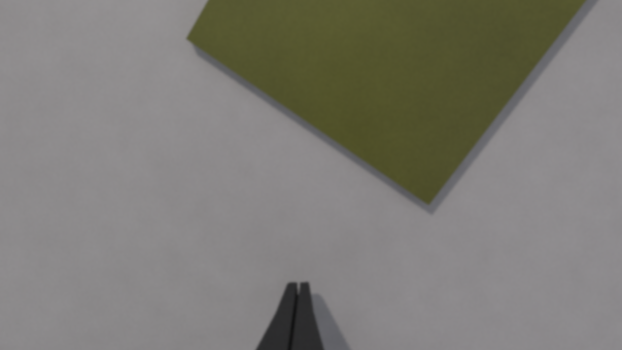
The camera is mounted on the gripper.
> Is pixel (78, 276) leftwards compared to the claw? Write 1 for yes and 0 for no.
1
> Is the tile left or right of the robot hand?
right
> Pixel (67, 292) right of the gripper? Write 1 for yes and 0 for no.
0
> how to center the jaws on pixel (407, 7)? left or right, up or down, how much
right by 0.02 metres, up by 0.07 metres
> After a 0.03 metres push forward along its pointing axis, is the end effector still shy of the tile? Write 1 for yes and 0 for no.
0
